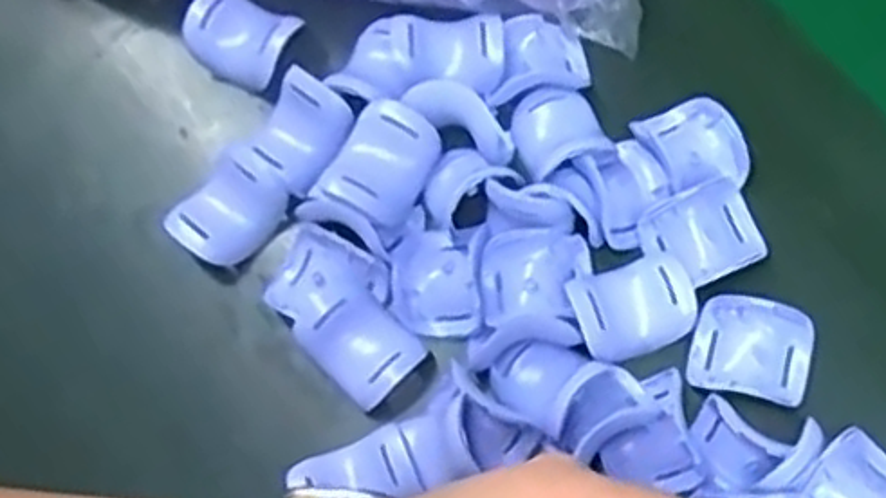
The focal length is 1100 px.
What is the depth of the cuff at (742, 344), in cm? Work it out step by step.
Edge pixels: (692, 334), (812, 360)
Real size ≈ 3.9 cm
Size in the image = sqrt((812 - 692)^2 + (360 - 334)^2) = 123 px
Distance from the camera = focal length * real size / size in the image = 1100 * 3.9 / 123 = 34.9 cm
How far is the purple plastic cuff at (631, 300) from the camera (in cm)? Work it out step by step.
Edge pixels: (579, 327), (694, 288)
Real size ≈ 3.9 cm
Size in the image = sqrt((694 - 579)^2 + (327 - 288)^2) = 121 px
Distance from the camera = focal length * real size / size in the image = 1100 * 3.9 / 121 = 35.5 cm
